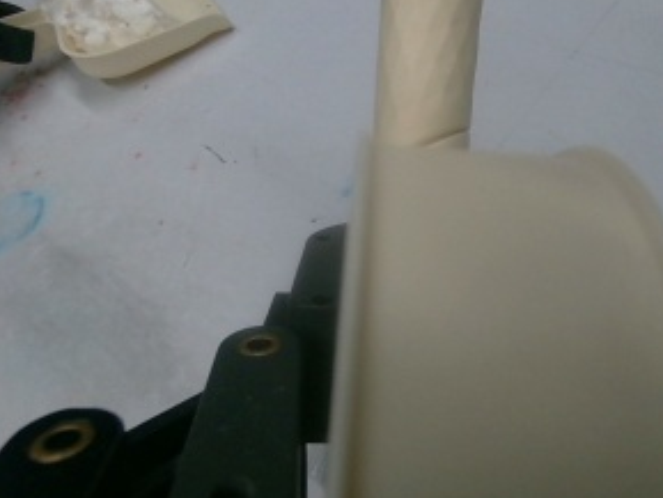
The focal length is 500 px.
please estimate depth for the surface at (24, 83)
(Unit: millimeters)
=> roughly 386 mm
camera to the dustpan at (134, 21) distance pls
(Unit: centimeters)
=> roughly 33.4 cm
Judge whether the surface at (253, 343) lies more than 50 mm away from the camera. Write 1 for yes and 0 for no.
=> 1
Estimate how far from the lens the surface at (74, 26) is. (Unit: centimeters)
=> roughly 34.0 cm
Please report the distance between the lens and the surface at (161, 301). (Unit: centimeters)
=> roughly 23.1 cm
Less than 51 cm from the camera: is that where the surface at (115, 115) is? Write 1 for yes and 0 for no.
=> 1
